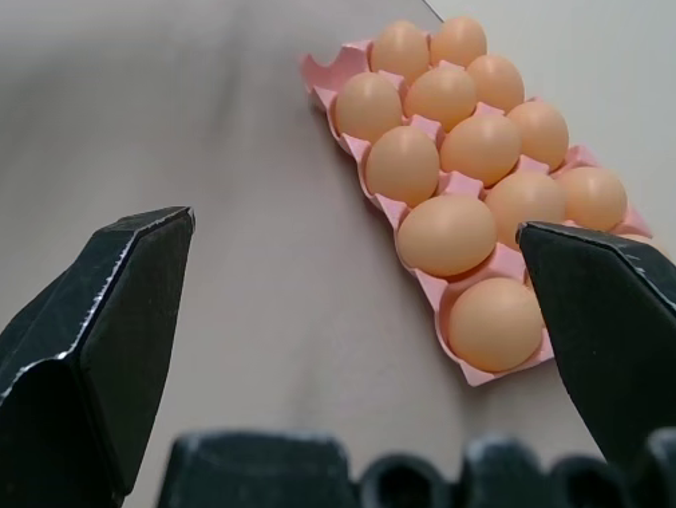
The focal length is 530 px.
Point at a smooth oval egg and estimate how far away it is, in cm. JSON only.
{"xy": [494, 321], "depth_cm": 22.6}
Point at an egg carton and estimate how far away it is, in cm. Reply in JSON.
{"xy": [324, 79], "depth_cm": 35.7}
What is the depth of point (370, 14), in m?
0.441
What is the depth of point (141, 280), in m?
0.072
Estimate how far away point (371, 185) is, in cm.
28.2
